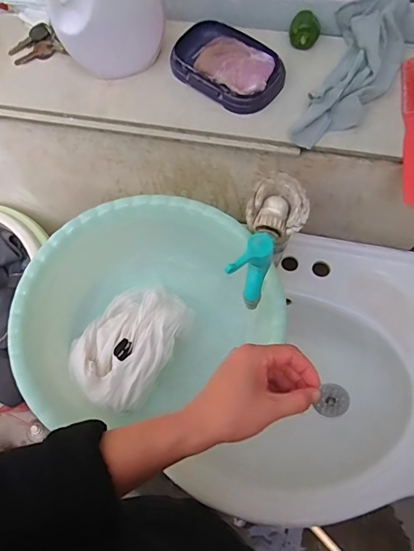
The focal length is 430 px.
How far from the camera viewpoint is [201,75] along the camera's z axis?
0.54 m

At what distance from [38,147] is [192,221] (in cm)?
25.5

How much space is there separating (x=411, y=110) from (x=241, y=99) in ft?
0.67

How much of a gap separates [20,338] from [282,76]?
1.528 feet

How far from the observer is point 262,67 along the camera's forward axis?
1.713ft

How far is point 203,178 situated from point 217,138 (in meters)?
0.10

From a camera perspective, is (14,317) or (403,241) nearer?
(14,317)

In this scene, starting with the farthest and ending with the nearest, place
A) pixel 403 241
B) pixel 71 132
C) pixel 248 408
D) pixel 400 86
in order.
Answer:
pixel 403 241 → pixel 71 132 → pixel 400 86 → pixel 248 408

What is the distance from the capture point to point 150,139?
0.57 meters

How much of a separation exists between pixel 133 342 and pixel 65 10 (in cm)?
40.3

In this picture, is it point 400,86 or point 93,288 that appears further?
point 93,288

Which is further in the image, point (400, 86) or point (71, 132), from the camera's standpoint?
point (71, 132)

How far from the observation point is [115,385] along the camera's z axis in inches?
21.72

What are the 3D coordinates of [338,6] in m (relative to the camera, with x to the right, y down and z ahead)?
(0.168, -0.346, 0.548)

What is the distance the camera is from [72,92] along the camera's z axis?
571 mm

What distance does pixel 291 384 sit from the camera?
1.306 ft

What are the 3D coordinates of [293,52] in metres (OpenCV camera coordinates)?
(0.113, -0.293, 0.561)

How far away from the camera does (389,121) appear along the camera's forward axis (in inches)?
20.27

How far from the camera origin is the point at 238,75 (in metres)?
0.52

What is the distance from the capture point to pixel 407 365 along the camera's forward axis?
62.8cm

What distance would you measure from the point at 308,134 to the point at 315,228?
0.20 metres

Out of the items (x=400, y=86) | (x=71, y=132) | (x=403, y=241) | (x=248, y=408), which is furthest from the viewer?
(x=403, y=241)

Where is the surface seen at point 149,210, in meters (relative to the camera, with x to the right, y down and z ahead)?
(-0.082, -0.093, 0.611)
